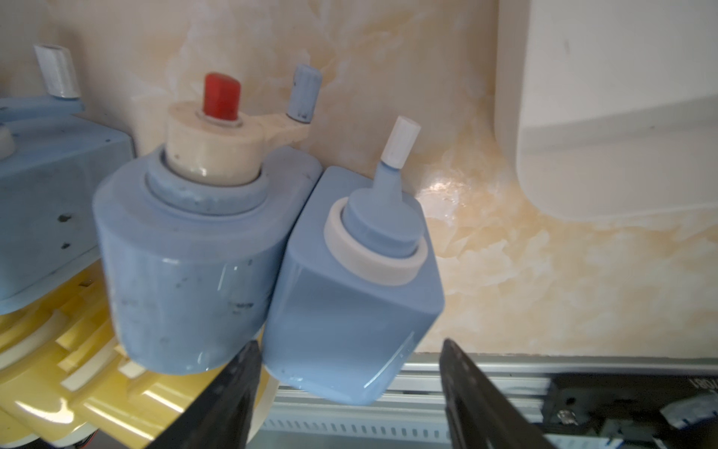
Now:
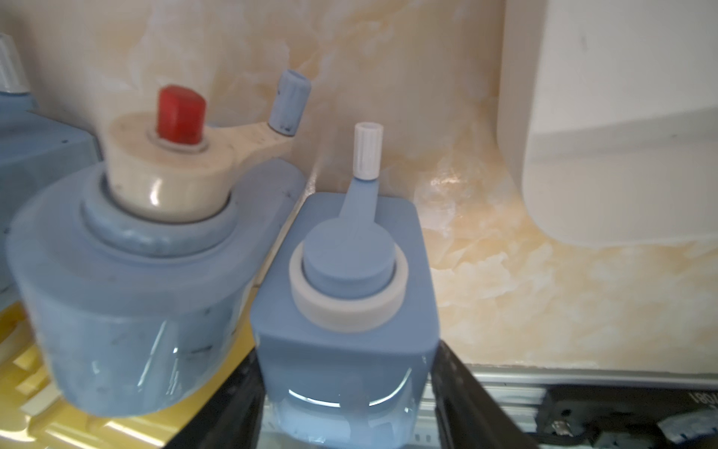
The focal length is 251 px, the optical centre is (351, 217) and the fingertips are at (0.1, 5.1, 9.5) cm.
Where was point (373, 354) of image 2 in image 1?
[394, 305]
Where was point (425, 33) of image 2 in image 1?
[430, 41]
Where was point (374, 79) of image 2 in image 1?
[385, 81]
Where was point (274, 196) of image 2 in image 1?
[296, 176]
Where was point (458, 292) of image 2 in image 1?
[463, 280]
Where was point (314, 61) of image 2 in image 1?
[332, 66]
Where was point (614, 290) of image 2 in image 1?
[609, 275]
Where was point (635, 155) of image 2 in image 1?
[619, 145]
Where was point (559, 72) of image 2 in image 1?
[547, 71]
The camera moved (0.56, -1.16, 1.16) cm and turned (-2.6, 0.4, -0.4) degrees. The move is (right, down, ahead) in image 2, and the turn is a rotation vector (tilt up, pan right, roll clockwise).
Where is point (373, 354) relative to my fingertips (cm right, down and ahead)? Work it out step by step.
Match in image 1: (394, 305)
Lens distortion: small
With the camera's turn undone = (394, 305) rotated by (2.6, -0.4, 0.4) degrees = (391, 293)
Parallax in y = 293 - 354 = -61 px
Pixels from centre = 293 - 217 = 76 px
Depth = (focal length · move down - pixels from centre · move ahead) / parallax = (251 · (-1.16) - 76 · 1.16) / (-61) = (-291.16 - 88.16) / (-61) = -379.32 / (-61) = 6.2 cm
Right of the camera ≈ 0.6 cm
Down from the camera ≈ 3.2 cm
From the fingertips = (right, down, depth) - fingertips = (0.6, 3.2, 6.2) - (0.1, 5.1, 9.5) = (0.5, -1.9, -3.3) cm
Between the fingers? no
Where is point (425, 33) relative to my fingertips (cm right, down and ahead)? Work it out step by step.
Match in image 1: (430, 41)
Lens distortion: small, but non-square pixels can throw off triangulation
Estimated depth ≈ 9.3 cm
Right of the camera ≈ 2.8 cm
Down from the camera ≈ -6.4 cm
From the fingertips = (right, down, depth) - fingertips = (2.8, -6.4, 9.3) - (0.1, 5.1, 9.5) = (2.7, -11.5, -0.2) cm
Between the fingers? no
